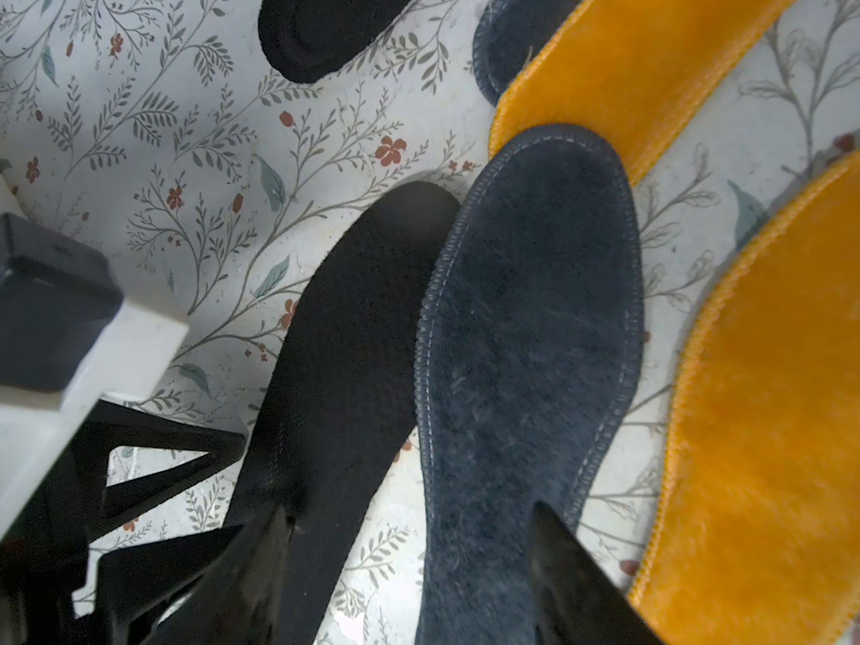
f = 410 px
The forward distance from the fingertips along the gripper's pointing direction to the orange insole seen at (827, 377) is 4.4 cm.
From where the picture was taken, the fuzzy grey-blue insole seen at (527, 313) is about 16.1 cm away.
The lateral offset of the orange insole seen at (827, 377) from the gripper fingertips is 13.1 cm right.
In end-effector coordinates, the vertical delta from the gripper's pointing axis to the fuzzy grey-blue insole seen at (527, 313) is 0.9 cm up.
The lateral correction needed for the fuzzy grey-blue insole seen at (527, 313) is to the right.
